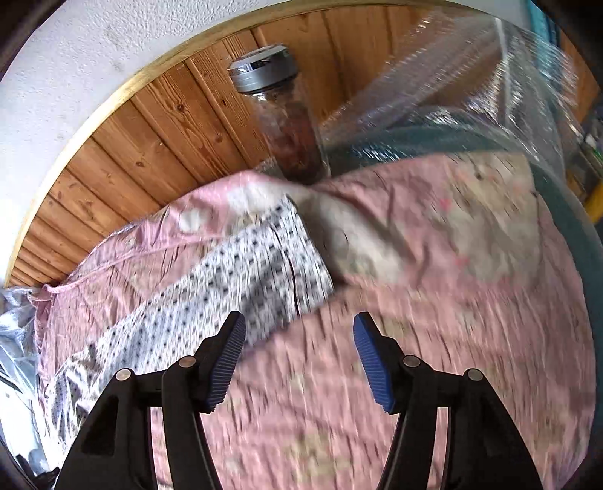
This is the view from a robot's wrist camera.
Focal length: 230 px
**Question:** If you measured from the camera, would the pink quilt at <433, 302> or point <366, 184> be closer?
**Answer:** It looks like the pink quilt at <433, 302> is nearer.

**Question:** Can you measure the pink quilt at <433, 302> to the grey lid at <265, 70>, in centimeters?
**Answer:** That's roughly 27.3 centimeters.

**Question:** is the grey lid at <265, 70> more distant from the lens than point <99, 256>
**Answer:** No

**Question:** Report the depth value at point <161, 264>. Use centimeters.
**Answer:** Estimated at 32.0 centimeters.

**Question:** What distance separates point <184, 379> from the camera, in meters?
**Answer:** Point <184, 379> sits about 0.061 meters away.

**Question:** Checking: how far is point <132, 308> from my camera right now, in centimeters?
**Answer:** Roughly 30.2 centimeters.

